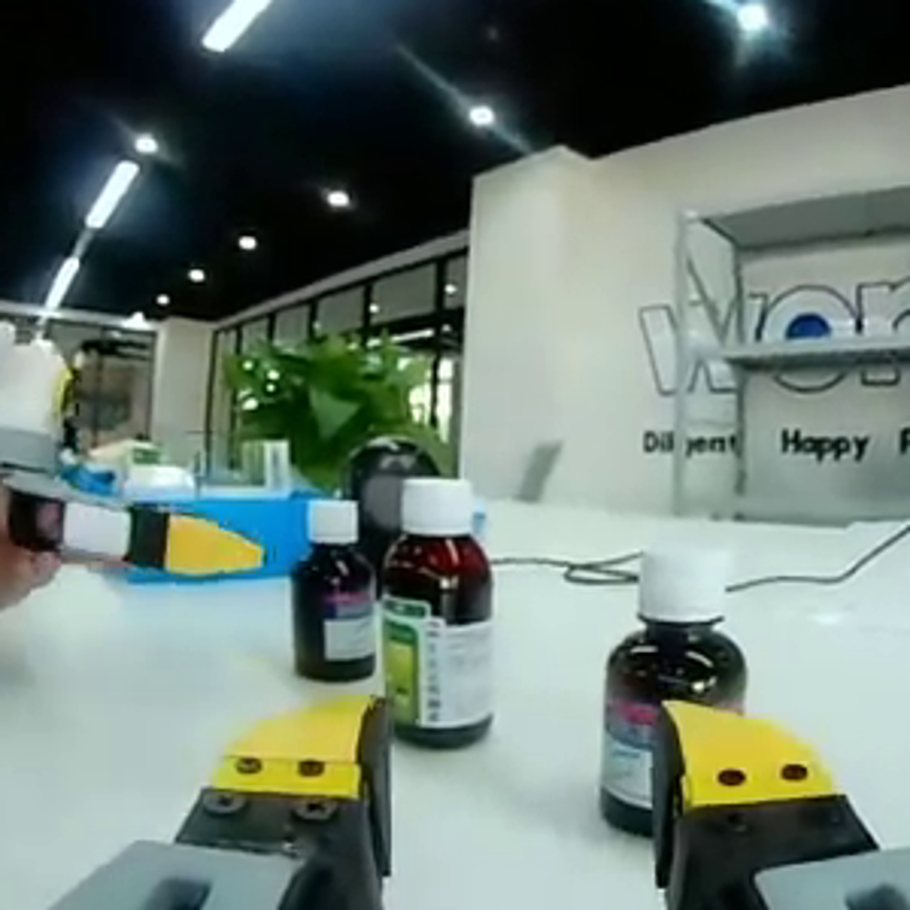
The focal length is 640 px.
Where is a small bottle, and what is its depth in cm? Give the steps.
Pixel: (438, 589)
Endpoints: (382, 614), (489, 611)
Apparent span = sqrt((489 - 382)^2 + (614 - 611)^2) = 107 px
Physical span: about 4.4 cm
Depth = focal length * physical span / apparent span = 640 * 4.4 / 107 = 26.3 cm
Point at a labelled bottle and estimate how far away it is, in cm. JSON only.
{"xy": [338, 638], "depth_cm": 31.1}
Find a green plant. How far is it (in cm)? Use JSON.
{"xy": [323, 395], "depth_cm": 84.3}
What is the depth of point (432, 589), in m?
0.246
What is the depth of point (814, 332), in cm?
259.7
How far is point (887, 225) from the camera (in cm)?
229.8
